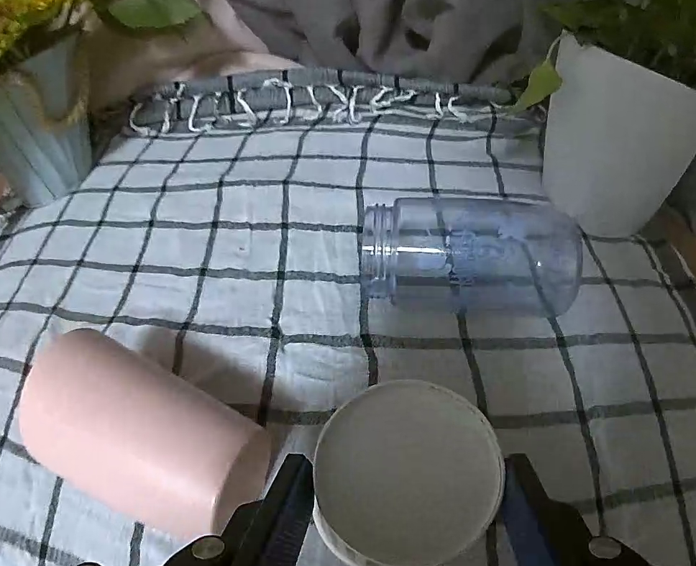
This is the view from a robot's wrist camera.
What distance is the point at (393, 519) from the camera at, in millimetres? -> 93
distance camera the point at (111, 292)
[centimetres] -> 28.6
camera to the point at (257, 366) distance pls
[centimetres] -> 23.7
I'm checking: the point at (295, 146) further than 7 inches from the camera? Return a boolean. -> True
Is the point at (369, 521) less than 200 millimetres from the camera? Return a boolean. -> True
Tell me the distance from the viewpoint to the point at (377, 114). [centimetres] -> 44.6
